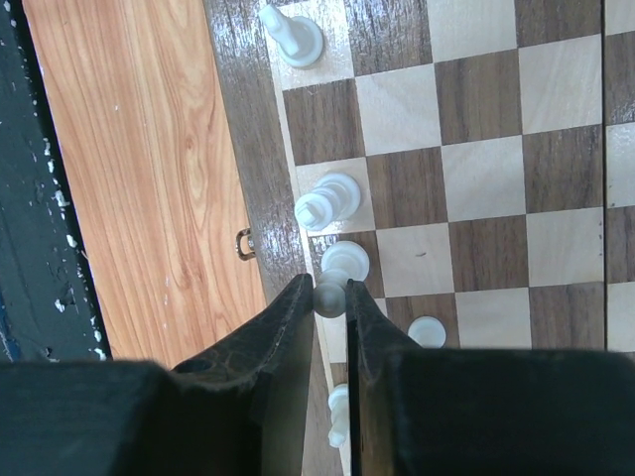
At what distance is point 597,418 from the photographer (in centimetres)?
2.9

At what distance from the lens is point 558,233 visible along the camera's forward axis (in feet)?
0.525

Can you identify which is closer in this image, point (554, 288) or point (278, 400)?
point (278, 400)

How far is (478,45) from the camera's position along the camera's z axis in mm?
150

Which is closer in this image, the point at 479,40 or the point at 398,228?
the point at 479,40

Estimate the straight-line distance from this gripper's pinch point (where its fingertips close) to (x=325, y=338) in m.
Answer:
0.056

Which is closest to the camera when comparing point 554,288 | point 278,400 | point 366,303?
point 278,400

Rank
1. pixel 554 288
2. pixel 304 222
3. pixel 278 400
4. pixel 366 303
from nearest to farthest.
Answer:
pixel 278 400 → pixel 366 303 → pixel 304 222 → pixel 554 288

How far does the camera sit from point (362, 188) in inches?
6.86

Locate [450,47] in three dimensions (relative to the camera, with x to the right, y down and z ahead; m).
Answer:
(0.049, -0.070, 0.152)

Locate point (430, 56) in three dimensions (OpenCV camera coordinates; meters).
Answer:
(0.042, -0.068, 0.155)

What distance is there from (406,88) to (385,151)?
2.5 centimetres

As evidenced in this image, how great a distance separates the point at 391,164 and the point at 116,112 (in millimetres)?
143

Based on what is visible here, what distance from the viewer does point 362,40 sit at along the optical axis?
0.159 meters

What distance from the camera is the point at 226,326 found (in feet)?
0.778

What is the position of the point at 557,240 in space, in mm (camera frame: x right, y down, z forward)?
(94, 1, 161)

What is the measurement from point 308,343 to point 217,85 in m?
0.135

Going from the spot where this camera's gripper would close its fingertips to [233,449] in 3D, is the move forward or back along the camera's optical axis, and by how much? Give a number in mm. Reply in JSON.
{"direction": "back", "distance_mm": 91}

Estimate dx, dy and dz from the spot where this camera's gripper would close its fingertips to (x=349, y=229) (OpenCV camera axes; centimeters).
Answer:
(1.0, -2.1, 3.1)

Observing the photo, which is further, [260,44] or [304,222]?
[260,44]

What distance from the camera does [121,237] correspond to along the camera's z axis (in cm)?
23.7

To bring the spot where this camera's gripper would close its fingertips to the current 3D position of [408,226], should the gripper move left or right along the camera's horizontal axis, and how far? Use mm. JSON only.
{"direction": "right", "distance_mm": 33}

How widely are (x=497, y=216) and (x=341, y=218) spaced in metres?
0.062

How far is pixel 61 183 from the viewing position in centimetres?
23.9

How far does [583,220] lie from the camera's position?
157 millimetres

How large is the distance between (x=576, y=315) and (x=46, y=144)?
10.64 inches

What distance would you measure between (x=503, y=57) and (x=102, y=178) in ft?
0.657
